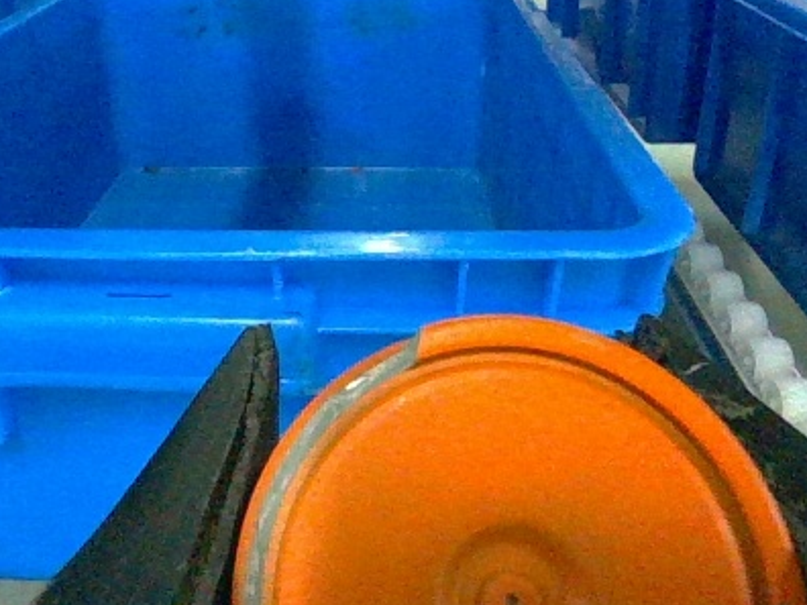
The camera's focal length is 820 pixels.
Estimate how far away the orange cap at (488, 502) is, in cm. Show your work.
True span ≈ 4.2 cm
Edge pixels: (251, 502), (777, 502)
Span in the image = 777 - 251 = 526 px
Depth = focal length × true span / span in the image = 820 × 4.2 / 526 = 6.5 cm
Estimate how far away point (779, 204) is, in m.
0.516
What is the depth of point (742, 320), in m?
0.483
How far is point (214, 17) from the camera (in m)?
0.617
